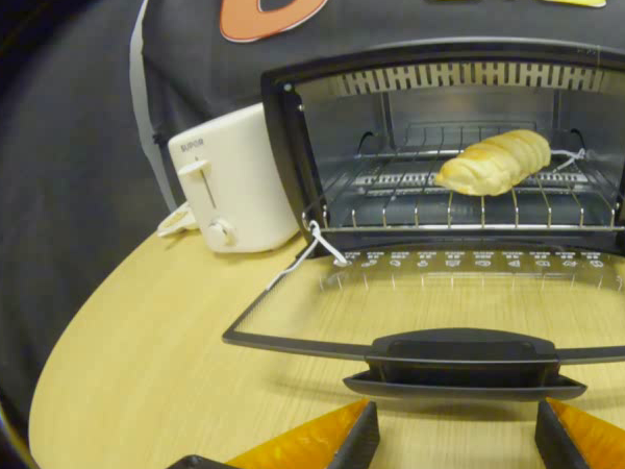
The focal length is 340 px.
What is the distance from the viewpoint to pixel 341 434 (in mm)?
109

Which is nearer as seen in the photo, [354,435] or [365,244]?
[354,435]

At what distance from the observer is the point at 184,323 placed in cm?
27.7

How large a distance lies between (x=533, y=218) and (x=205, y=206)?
0.974 feet

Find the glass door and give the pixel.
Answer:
[474, 296]

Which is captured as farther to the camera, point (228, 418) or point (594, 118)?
point (594, 118)

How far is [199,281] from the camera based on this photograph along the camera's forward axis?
0.34 m

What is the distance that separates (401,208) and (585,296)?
6.37 inches

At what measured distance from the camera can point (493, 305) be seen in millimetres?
186

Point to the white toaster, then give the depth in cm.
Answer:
[232, 178], 29.4 cm

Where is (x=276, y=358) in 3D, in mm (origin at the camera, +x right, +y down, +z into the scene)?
(-29, 88, 206)

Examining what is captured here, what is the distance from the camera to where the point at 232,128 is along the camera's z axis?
0.884 ft

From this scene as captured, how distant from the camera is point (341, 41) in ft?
1.74

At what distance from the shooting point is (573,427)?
7.3cm

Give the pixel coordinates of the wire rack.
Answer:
[469,205]

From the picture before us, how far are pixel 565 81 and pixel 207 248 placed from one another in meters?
0.40

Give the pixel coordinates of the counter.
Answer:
(129, 364)

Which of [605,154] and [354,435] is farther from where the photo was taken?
[605,154]

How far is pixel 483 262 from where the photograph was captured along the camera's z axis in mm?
229

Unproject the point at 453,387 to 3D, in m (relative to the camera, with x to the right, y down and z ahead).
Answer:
(0.056, 0.076, 0.122)

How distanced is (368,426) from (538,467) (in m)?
0.08

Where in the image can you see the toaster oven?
(494, 145)
